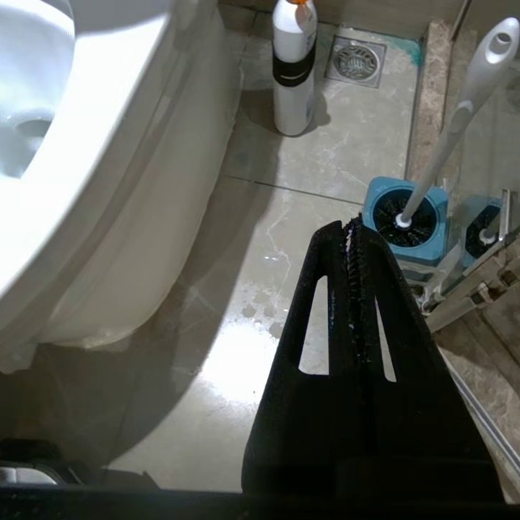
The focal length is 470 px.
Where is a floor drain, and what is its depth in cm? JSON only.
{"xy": [357, 56], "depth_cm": 86.6}
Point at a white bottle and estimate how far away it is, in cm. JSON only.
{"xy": [293, 87], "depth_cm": 68.7}
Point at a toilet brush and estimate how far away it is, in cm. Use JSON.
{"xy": [405, 206], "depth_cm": 54.9}
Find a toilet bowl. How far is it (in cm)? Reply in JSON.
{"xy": [36, 113], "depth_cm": 54.2}
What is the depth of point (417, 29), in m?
0.86
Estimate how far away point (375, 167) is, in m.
0.79
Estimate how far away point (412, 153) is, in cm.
75.8
